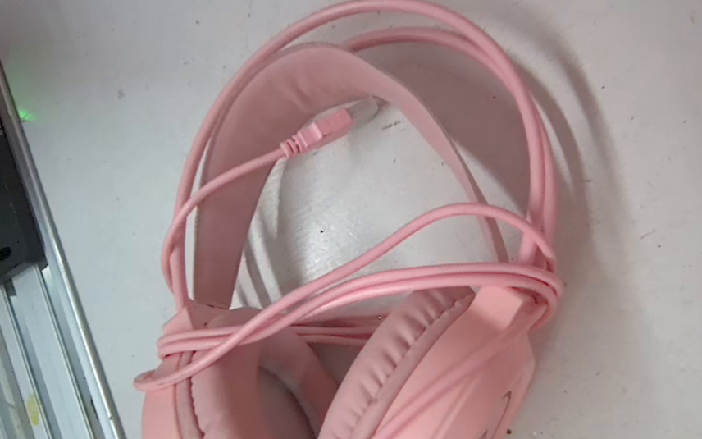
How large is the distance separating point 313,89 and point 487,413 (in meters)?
0.159

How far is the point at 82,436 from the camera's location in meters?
0.345

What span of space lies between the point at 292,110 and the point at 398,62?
0.058 m

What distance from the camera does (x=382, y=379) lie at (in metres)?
0.176

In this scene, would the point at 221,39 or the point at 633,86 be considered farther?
the point at 221,39

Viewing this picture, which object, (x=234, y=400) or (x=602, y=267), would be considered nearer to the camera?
(x=234, y=400)

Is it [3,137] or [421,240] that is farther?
[3,137]

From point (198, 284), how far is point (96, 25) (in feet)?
0.598

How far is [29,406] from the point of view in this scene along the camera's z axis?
1.185ft

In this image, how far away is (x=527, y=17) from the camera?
257mm

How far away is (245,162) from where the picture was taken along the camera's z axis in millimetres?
268

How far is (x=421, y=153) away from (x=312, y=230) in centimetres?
6.9

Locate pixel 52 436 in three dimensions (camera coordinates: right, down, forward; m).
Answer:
(-0.178, 0.124, 0.354)

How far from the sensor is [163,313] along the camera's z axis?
0.328m

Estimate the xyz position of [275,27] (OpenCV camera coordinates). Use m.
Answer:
(-0.038, -0.094, 0.310)

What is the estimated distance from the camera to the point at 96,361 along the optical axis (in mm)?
345

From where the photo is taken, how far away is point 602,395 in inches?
9.11

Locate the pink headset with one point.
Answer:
[350, 322]
